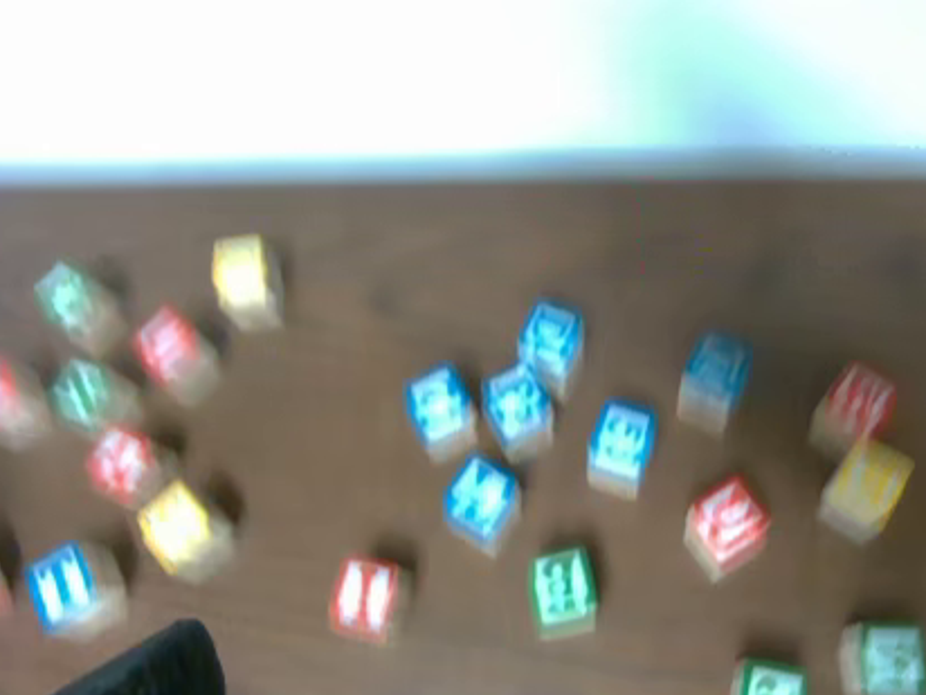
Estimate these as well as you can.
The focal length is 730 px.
The width of the yellow-faced cube at (859, 493) is 33 mm.
From the image, the width of the red-faced cube at (855, 408) is estimated at 32 mm.
The distance from the camera to the red-faced cube at (855, 408) is 388 mm.
The real-world length of the red-faced cube at (855, 408) comes to approximately 52 mm.
A ruler laid along the yellow-faced cube at (859, 493) would read about 53 mm.
